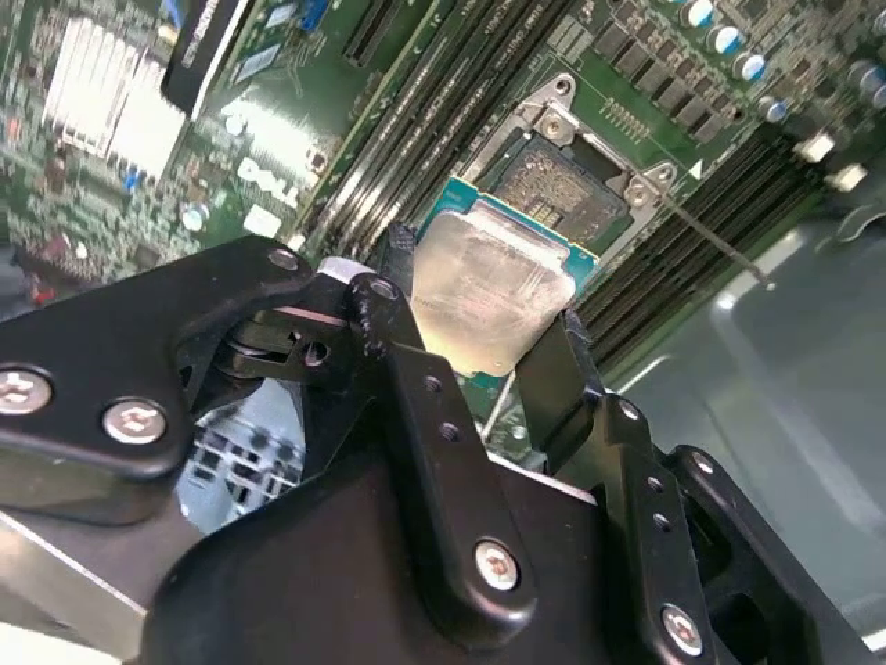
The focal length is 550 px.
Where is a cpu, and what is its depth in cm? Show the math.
Location: (493, 276)
Edges: (414, 248), (547, 326)
Span in pixels = √((547 − 414)² + (326 − 248)²) = 154 px
Real span ≈ 4.2 cm
Distance = focal length × real span / span in pixels = 550 × 4.2 / 154 = 15.0 cm
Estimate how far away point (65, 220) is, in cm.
23.4
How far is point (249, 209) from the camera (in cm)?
23.1
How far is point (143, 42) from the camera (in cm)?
19.2
